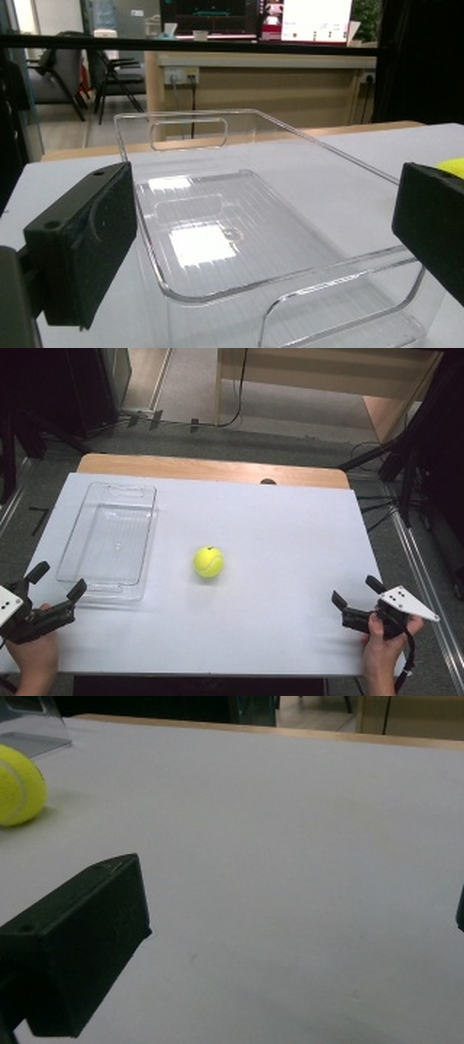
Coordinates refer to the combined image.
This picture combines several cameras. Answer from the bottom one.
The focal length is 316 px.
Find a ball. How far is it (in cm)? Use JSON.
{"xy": [6, 783], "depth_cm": 24.0}
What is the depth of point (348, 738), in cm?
43.8
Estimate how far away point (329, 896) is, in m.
0.18
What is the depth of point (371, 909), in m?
0.17
